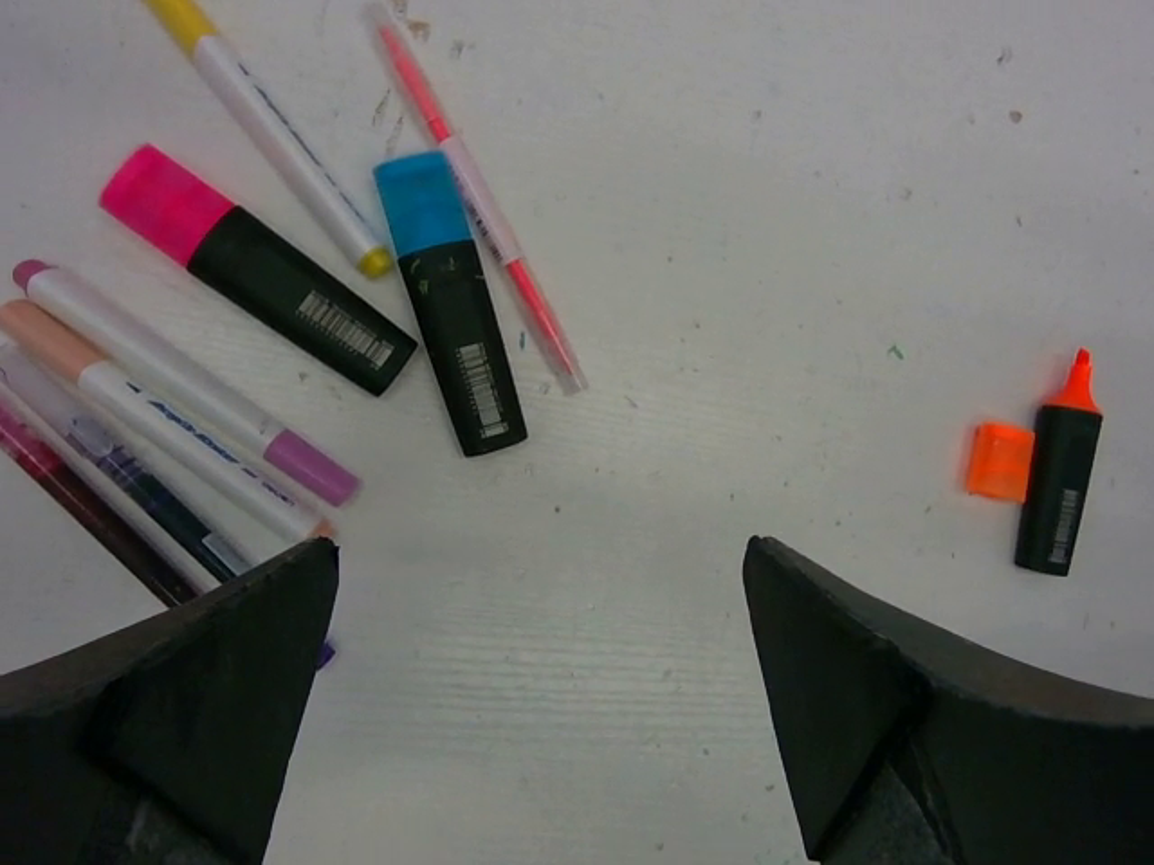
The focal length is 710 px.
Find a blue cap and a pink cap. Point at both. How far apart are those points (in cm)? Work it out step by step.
Blue cap: pixel (422, 202), depth ≈ 23.6 cm
Pink cap: pixel (154, 193), depth ≈ 21.7 cm
Offset in the image plane ≈ 8.0 cm
Depth offset = 23.6 − 21.7 = 1.9 cm
Total distance = √(offset in the image plane² + depth offset²) = √(8.0² + 1.9²) = 8.2 cm
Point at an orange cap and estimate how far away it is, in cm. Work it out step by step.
Position in the image: (999, 458)
Edge pixels: (994, 498), (1006, 423)
Size in pixels = √((1006 − 994)² + (498 − 423)²) = 76 px
Physical size ≈ 3.2 cm
Distance from the camera = focal length × physical size ÷ size in pixels = 710 × 3.2 ÷ 76 = 29.9 cm
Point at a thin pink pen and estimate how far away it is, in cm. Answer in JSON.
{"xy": [543, 323], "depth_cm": 25.8}
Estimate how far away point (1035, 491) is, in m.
0.303
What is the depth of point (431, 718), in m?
0.252
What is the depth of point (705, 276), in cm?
27.7
